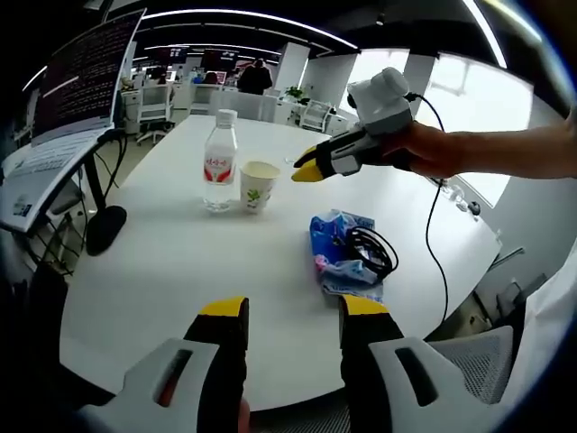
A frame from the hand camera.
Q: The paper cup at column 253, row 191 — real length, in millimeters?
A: 94
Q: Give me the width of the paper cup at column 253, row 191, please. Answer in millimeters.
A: 52
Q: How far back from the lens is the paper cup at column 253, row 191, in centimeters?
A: 31.4
